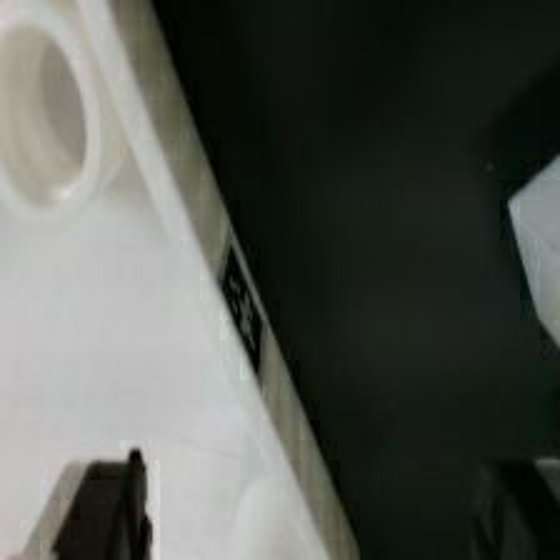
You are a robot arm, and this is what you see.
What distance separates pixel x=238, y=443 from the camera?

Pixel x=238, y=443 is at a depth of 15.5 cm.

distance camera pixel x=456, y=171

The camera is separated from pixel x=456, y=171 by 13.2 cm.

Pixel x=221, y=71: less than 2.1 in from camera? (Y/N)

N.

